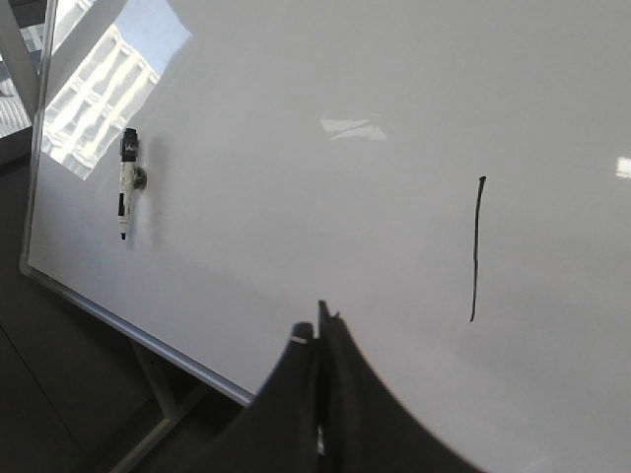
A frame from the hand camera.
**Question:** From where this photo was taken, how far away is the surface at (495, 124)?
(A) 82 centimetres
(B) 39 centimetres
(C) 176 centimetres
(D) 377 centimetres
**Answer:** B

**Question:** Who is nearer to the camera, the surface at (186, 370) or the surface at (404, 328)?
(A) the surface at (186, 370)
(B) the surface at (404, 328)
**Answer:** B

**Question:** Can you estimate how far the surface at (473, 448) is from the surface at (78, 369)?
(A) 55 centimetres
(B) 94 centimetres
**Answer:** B

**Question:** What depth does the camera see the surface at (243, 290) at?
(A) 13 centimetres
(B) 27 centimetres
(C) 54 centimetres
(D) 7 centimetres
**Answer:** C

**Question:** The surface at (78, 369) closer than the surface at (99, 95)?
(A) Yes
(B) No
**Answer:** B

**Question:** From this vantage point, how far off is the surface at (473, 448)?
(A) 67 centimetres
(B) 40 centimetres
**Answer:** B

